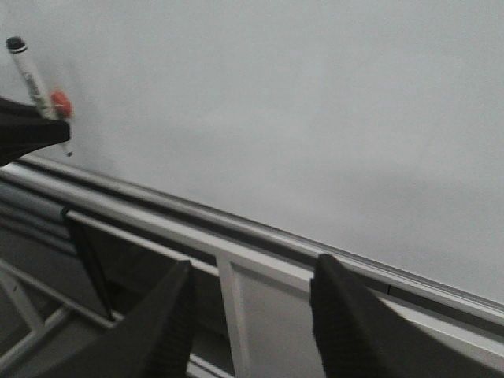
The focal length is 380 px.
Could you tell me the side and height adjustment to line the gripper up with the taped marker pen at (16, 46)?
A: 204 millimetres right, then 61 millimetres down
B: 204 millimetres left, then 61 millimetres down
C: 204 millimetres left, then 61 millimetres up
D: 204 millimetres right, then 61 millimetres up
C
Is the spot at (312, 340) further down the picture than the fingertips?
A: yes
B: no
A
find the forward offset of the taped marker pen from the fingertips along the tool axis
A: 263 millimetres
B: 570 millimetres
A
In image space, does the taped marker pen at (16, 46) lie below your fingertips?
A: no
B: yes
A
